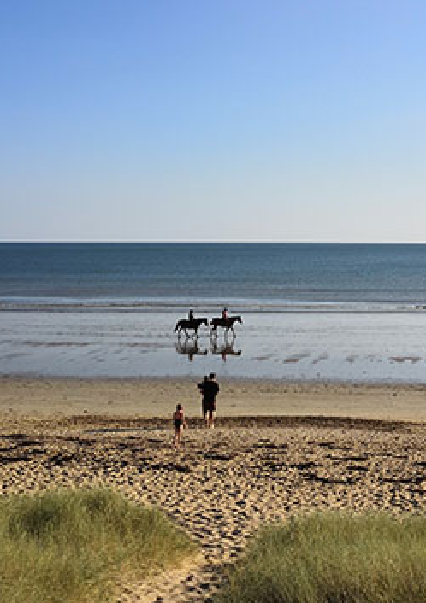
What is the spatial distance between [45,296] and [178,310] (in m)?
19.4

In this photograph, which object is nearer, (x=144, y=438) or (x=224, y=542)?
(x=224, y=542)

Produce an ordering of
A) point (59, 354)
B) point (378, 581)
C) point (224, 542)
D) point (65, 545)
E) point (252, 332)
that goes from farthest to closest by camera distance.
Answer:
point (252, 332) → point (59, 354) → point (224, 542) → point (65, 545) → point (378, 581)

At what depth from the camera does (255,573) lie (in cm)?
940

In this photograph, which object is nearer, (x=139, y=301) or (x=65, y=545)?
(x=65, y=545)

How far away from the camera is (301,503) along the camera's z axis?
15.1 metres

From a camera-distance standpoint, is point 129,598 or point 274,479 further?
point 274,479

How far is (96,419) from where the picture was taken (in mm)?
24223

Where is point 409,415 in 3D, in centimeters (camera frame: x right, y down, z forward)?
(571, 329, 2463)

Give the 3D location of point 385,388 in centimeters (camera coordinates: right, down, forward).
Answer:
(601, 300, 2942)

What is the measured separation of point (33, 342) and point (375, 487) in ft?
94.7

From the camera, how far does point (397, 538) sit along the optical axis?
10.5m

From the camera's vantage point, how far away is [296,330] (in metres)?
48.9

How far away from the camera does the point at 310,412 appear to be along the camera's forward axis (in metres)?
25.2

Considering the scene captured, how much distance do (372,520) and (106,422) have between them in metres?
12.9

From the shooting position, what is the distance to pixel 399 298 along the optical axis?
75764 mm

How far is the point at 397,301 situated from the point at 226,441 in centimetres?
5326

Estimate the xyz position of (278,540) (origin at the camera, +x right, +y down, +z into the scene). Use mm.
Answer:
(841, 3039, 11126)

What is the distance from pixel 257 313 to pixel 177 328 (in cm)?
1761

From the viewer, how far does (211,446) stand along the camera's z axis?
801 inches

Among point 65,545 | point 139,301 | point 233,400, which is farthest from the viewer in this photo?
point 139,301

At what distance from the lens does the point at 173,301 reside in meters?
71.7

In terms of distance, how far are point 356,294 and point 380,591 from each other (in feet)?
237
